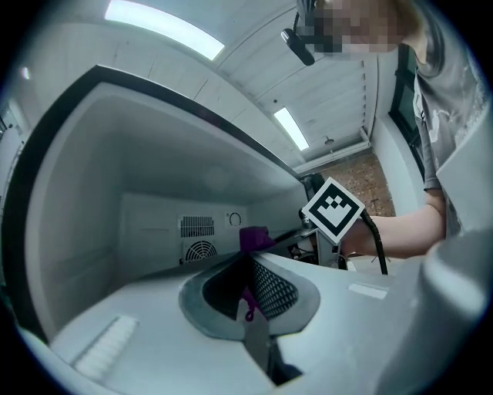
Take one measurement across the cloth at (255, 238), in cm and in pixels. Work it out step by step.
True size ≈ 6.0 cm
Opposite edges: (240, 240), (270, 237)
Size in the image = sqrt((270 - 240)^2 + (240 - 237)^2) = 30 px
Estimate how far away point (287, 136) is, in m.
2.079
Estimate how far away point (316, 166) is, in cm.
285.2
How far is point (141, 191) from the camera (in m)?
0.178
